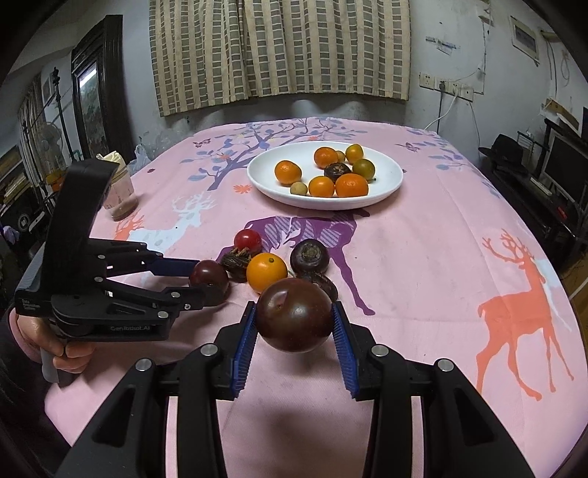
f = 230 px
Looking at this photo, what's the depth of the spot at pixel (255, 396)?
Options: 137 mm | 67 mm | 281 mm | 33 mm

137 mm

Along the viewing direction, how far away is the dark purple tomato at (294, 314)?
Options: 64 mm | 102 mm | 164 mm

102 mm

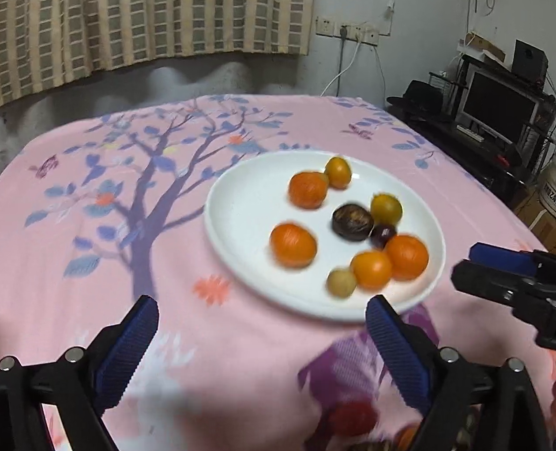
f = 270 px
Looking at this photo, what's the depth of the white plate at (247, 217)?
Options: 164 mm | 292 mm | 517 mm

292 mm

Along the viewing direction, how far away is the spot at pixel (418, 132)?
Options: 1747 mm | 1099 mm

1099 mm

